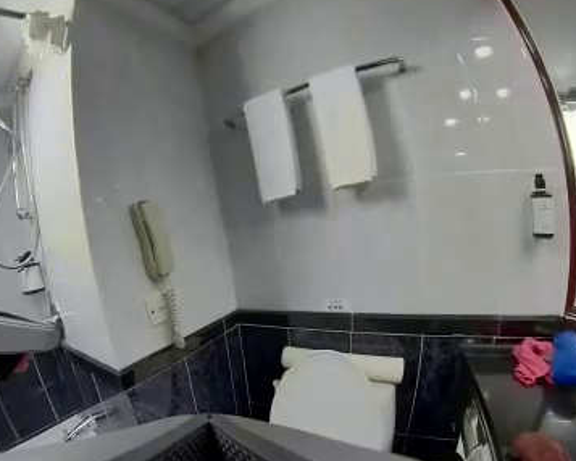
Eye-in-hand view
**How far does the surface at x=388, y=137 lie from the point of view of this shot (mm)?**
~760 mm

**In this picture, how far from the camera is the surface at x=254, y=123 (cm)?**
~81.9 cm

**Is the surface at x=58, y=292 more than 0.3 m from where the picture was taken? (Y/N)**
Y

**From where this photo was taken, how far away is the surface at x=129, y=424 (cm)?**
~44.2 cm

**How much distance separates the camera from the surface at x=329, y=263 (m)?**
~0.832 m

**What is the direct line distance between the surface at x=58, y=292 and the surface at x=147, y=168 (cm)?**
~51.8 cm

